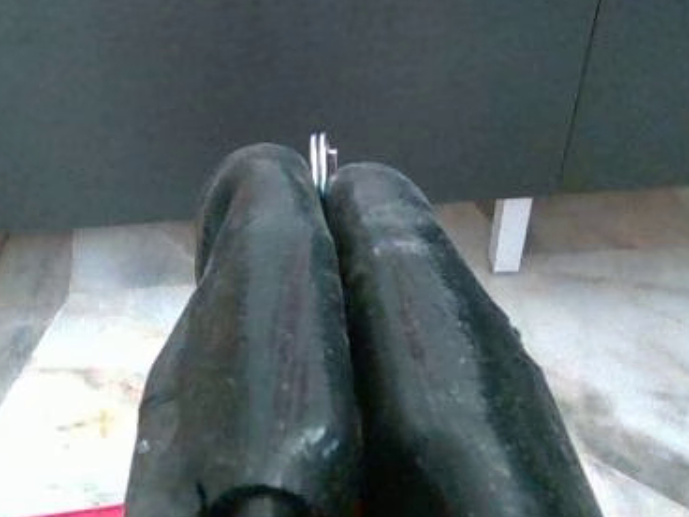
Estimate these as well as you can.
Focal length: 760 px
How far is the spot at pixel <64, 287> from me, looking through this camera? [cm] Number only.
111.6

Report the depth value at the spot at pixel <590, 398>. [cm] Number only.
97.6

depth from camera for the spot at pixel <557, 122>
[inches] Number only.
33.1

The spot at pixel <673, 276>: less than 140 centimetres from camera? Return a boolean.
true

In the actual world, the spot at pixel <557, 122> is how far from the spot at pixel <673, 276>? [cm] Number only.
39.4

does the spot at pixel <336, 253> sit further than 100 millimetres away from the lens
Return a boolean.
false

